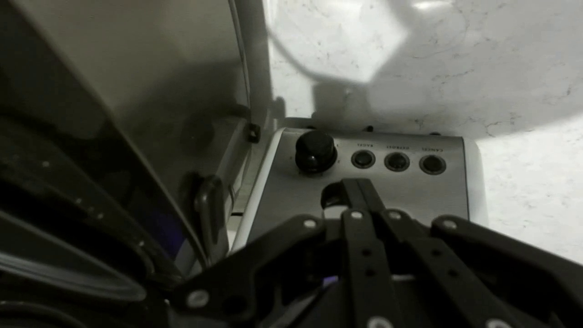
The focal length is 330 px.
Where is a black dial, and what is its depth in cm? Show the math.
Location: (316, 154)
Opposite edges: (316, 130), (316, 172)
Apparent size = 172 - 130 = 42 px
Physical size ~ 3.0 cm
Depth = focal length * physical size / apparent size = 330 * 3.0 / 42 = 23.6 cm
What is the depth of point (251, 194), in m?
0.236
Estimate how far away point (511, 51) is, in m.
0.196
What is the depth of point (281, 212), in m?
0.222
